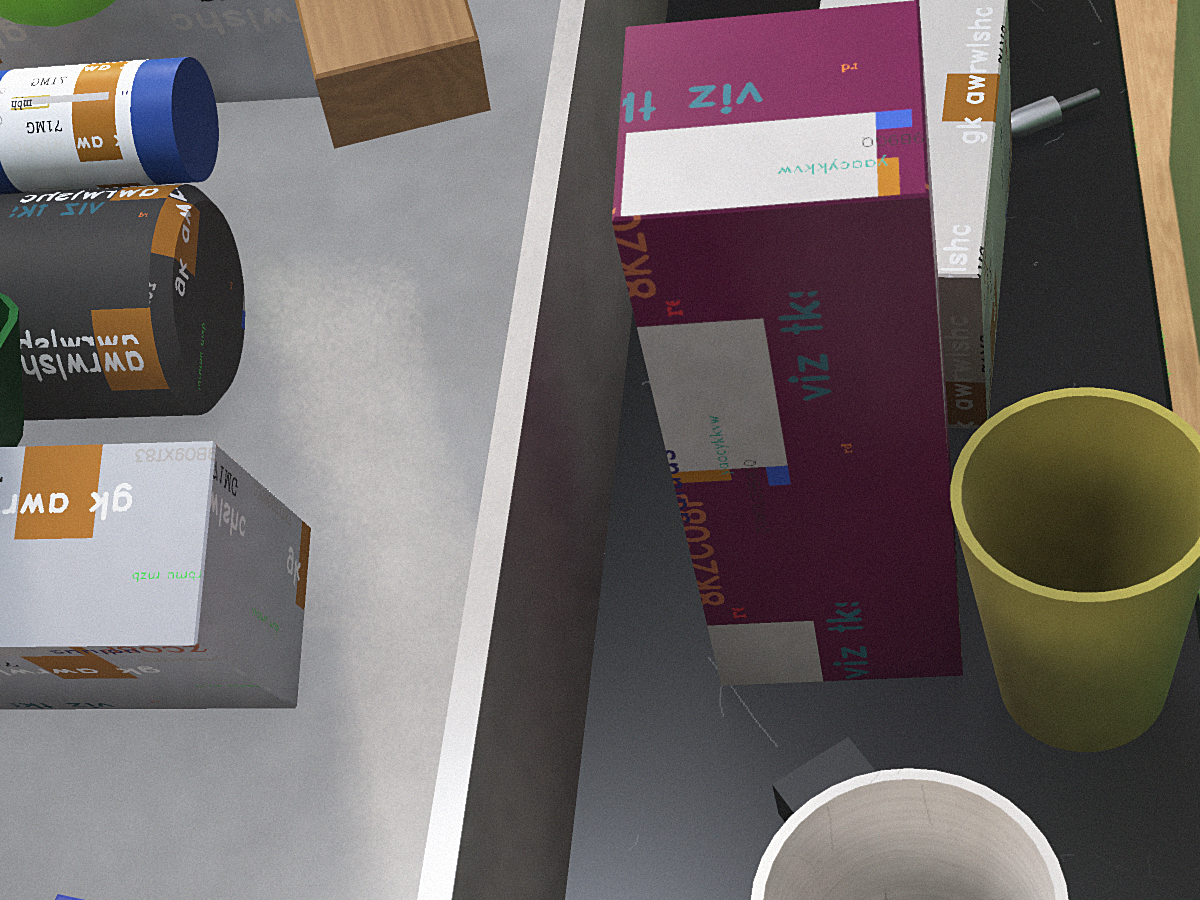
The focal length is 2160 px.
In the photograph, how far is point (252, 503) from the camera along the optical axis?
2.208ft

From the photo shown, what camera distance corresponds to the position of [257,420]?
79.0cm

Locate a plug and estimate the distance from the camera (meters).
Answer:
(1046, 113), 0.809 meters

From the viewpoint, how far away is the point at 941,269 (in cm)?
67.9

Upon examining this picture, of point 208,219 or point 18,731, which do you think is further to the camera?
point 208,219

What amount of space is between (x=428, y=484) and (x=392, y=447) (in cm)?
2.3

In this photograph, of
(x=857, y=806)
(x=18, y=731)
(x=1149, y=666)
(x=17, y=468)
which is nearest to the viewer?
(x=857, y=806)

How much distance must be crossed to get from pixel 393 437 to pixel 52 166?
0.152 metres

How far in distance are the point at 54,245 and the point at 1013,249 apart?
34.0cm

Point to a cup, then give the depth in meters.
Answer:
(1082, 530), 0.654 meters

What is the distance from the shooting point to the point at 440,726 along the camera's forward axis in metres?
0.696

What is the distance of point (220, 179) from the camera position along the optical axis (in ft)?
2.865

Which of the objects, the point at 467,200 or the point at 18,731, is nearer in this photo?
the point at 18,731

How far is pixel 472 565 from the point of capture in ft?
1.924

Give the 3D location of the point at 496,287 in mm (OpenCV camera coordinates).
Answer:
(-39, -61, 811)

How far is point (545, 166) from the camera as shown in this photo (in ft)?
2.221

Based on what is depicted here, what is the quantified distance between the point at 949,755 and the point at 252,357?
0.307 m

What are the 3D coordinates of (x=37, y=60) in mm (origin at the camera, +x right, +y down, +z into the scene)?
(-230, -160, 886)

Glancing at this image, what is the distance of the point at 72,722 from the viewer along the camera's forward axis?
721mm
